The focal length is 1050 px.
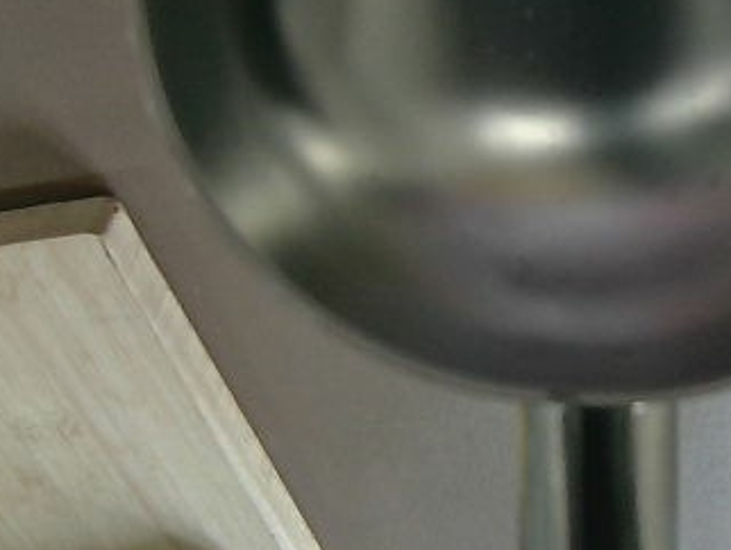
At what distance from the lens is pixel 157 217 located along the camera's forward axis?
0.300 meters

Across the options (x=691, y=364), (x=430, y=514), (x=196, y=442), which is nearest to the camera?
(x=691, y=364)

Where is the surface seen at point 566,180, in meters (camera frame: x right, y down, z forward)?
(0.023, -0.011, 0.118)

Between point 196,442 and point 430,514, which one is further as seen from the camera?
point 430,514

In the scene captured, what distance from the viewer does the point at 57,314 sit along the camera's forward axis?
30.8 centimetres

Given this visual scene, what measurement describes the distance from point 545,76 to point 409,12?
17mm

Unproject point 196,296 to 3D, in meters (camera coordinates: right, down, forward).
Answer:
(-0.049, 0.006, 0.321)

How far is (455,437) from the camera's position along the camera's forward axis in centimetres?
35.7

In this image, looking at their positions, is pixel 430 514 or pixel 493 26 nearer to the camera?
pixel 493 26

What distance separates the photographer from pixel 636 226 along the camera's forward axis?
11.8 cm

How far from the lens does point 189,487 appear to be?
1.185ft

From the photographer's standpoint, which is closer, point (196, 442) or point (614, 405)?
point (614, 405)

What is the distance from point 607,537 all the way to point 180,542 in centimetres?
30.7

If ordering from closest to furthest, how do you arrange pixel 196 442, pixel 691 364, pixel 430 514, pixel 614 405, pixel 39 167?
pixel 614 405 → pixel 691 364 → pixel 39 167 → pixel 196 442 → pixel 430 514

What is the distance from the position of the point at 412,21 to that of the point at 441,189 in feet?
0.063

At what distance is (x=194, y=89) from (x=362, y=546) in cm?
30.9

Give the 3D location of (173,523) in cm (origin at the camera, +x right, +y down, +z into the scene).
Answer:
(-6.4, 8.3, 37.5)

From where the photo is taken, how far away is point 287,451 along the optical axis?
0.369 meters

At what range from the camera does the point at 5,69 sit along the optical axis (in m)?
0.270

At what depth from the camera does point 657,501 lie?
98 millimetres

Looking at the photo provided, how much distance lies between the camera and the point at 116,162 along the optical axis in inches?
11.35

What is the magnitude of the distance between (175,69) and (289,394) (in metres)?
0.233

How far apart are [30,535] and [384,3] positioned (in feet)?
1.037
